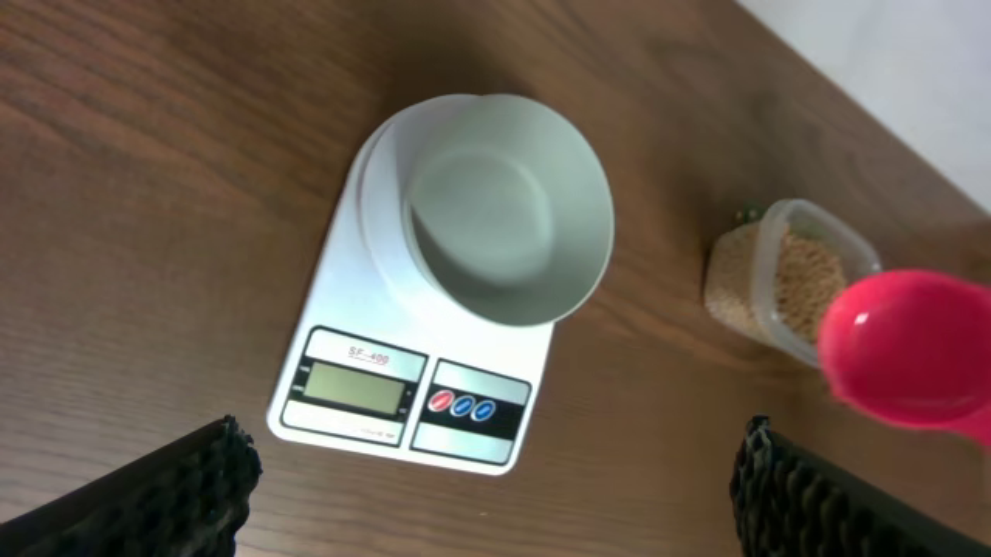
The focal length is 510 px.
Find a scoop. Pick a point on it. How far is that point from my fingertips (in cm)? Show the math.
Where the fingertips would meet: at (494, 456), depth ≈ 9.5 cm
Scoop: at (906, 324), depth ≈ 21.6 cm
Ahead = object depth - fingertip depth = 21.6 - 9.5 = 12.1 cm
Right of the fingertips ≈ 17.7 cm
Down from the fingertips ≈ -1.4 cm
Straight-line distance = √(ahead² + right² + down²) = √(12.1² + 17.7² + (-1.4)²) = 21.5 cm
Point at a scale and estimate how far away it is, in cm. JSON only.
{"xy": [411, 378], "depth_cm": 28.9}
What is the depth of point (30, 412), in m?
0.224
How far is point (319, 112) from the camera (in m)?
0.293
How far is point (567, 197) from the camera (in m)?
0.299
